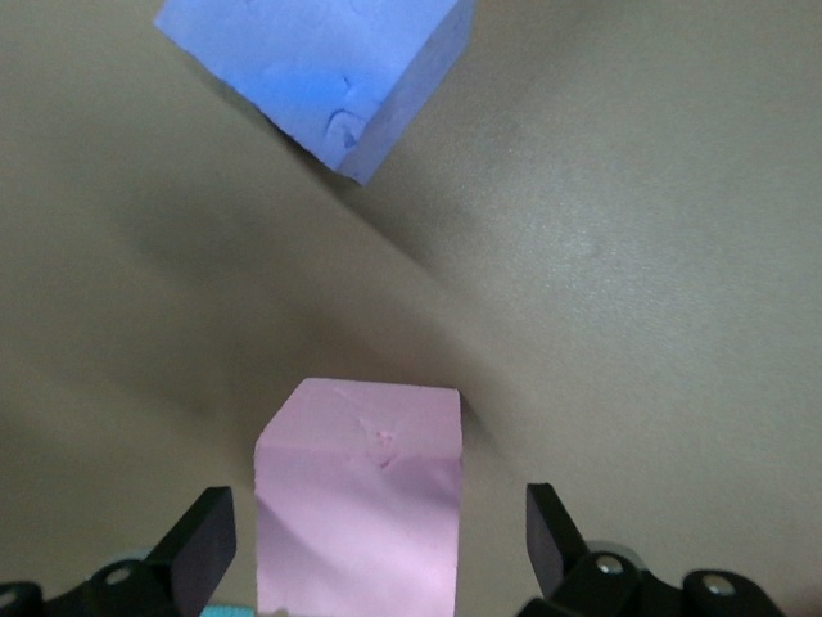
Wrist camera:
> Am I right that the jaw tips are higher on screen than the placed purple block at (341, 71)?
no
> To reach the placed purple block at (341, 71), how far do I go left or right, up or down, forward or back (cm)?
left by 0.8, up by 12.5 and back by 2.1
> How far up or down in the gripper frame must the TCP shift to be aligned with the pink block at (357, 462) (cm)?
up by 2.0
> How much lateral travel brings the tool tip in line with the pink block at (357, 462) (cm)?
left by 0.5
